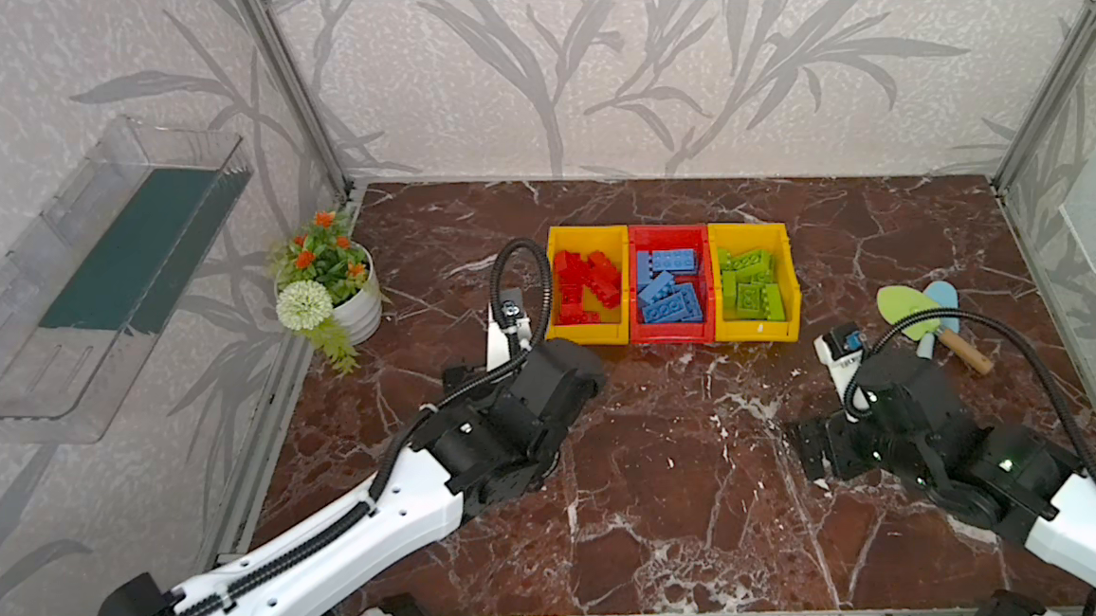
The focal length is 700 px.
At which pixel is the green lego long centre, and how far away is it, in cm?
(742, 298), 104.4 cm
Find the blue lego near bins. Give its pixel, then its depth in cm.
(662, 260), 107.8 cm
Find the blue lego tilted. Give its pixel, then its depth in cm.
(666, 299), 103.6 cm
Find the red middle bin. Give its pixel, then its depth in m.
(646, 239), 1.112 m
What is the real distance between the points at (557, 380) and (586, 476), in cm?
36.7
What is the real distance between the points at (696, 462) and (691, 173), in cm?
54.2
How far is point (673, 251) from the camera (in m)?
1.078
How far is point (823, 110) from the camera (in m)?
1.166
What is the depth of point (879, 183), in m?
1.238
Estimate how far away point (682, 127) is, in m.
1.187
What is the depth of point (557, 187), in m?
1.227
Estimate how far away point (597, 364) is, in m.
0.631
